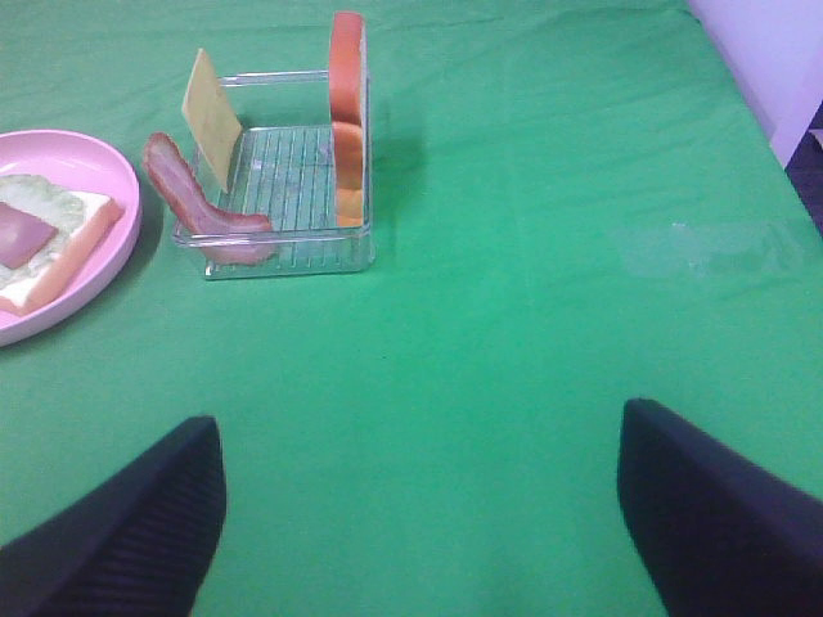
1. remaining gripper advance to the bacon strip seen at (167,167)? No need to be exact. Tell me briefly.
About 33 cm.
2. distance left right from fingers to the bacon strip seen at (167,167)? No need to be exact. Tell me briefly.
From here, 15 cm to the left.
